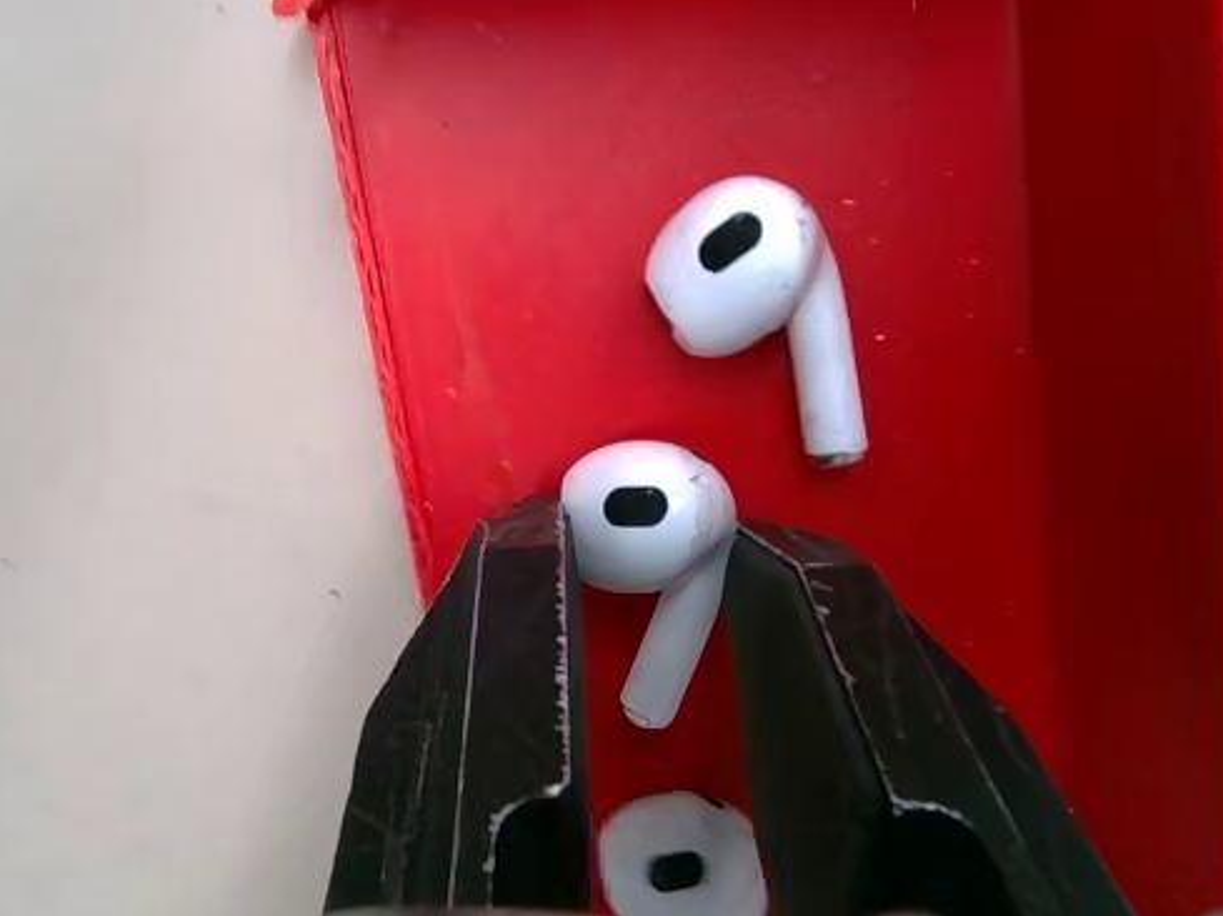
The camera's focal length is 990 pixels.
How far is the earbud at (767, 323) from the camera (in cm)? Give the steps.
Real size: about 3.1 cm
Edges: (702, 191), (838, 464)
Size in pixels = sqrt((838 - 702)^2 + (464 - 191)^2) = 305 px
Distance = focal length * real size / size in pixels = 990 * 3.1 / 305 = 10.1 cm
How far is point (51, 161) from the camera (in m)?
0.104
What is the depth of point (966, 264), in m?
0.104
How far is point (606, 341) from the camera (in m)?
0.105
